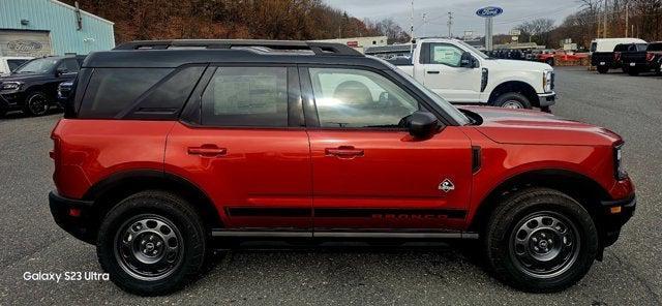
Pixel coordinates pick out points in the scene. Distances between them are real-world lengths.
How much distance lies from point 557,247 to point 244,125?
2.29 m

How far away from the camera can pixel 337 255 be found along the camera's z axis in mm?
3984

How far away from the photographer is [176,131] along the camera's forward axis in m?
3.21

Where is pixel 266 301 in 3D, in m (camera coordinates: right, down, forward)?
(-0.43, 0.99, 3.24)

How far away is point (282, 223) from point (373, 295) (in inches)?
31.1

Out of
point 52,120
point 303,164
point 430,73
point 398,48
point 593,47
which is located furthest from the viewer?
point 593,47

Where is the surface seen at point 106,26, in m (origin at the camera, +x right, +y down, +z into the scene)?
(-14.90, -8.39, 32.00)

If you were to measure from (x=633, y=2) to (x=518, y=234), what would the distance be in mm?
55942

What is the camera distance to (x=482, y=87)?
10.2m

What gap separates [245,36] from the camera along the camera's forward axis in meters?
59.1

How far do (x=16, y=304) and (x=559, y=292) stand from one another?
144 inches

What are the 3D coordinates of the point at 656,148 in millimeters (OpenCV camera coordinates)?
(5393, -77, 8008)

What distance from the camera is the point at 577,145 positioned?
3.21 m

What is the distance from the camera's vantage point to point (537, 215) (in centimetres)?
324

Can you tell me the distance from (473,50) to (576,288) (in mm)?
7983

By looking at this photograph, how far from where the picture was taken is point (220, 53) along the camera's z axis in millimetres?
3365

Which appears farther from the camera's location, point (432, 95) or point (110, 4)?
point (110, 4)

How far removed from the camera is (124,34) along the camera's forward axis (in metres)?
44.2

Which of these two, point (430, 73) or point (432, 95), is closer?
point (432, 95)

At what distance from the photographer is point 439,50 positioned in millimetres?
10648

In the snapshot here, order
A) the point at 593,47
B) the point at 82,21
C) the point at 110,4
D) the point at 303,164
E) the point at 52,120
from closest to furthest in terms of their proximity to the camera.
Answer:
the point at 303,164, the point at 52,120, the point at 82,21, the point at 593,47, the point at 110,4

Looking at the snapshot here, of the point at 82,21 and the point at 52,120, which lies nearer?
the point at 52,120

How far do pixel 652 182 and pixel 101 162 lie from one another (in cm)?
611
